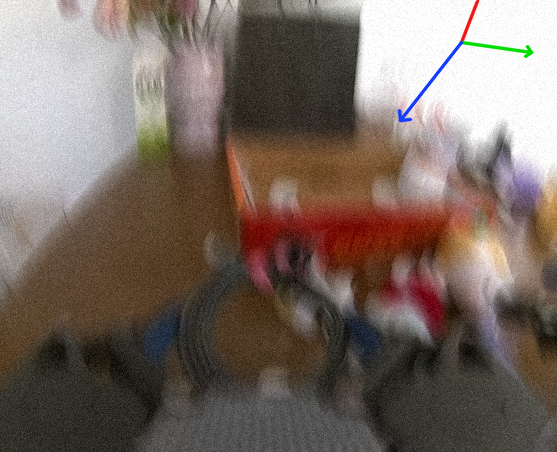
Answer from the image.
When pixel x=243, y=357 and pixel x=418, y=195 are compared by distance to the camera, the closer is pixel x=243, y=357.
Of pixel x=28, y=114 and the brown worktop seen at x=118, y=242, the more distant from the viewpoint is pixel x=28, y=114.
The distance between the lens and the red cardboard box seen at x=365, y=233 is 0.272 m.
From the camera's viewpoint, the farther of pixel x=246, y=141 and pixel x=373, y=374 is pixel x=246, y=141.
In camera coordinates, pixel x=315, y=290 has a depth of 0.151 m.
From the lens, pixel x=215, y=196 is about 0.420 m away.
